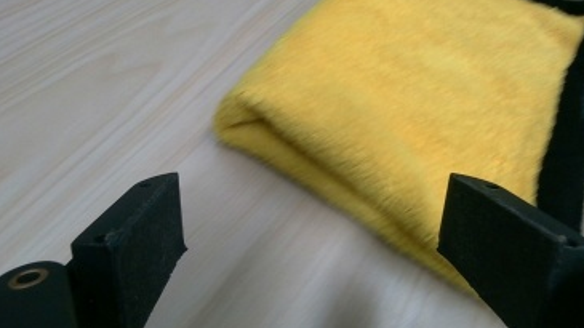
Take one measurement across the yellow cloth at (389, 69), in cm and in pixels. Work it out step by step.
Real size ≈ 13.1 cm
Endpoints: (304, 17), (540, 163)
Size in pixels = √((540 − 304)² + (163 − 17)²) = 278 px
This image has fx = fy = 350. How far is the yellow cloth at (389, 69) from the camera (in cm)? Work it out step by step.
Distance = focal length × real size / size in pixels = 350 × 13.1 / 278 = 16.5 cm
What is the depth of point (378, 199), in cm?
13.2
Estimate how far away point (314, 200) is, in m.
0.15
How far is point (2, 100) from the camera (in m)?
0.15
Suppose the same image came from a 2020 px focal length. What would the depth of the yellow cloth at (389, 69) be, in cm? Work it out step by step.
Distance = focal length × real size / size in pixels = 2020 × 13.1 / 278 = 95.2 cm
